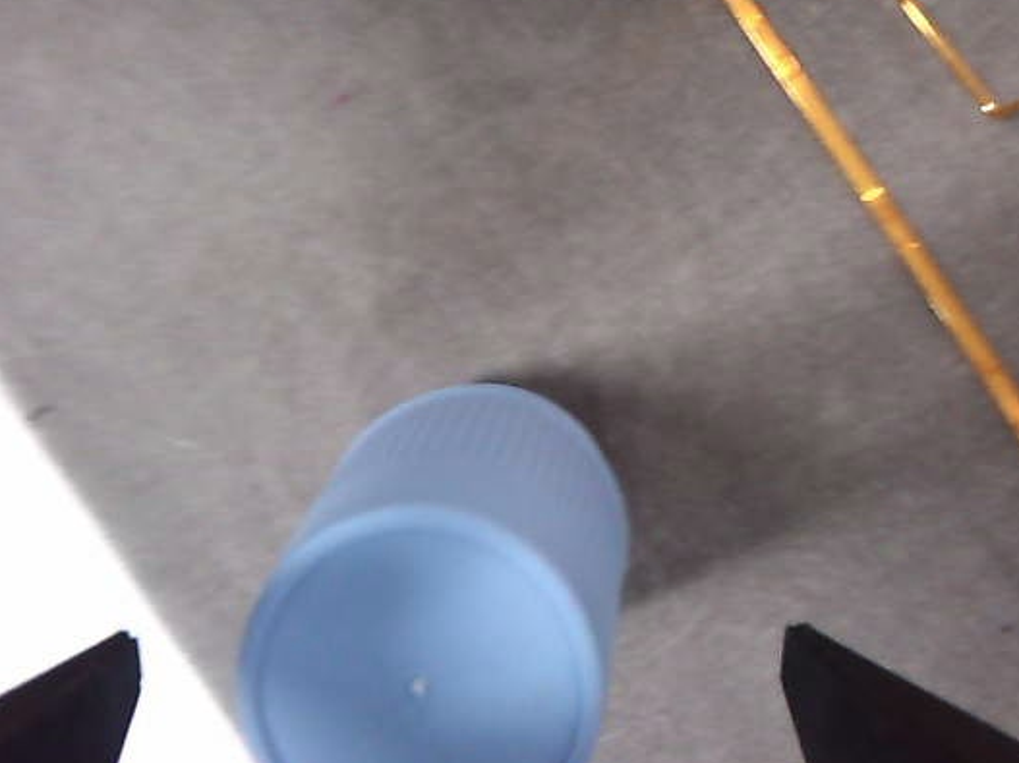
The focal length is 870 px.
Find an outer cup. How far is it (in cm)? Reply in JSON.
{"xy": [430, 638], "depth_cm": 13.5}
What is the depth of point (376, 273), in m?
0.274
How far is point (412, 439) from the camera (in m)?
0.182
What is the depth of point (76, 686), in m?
0.104
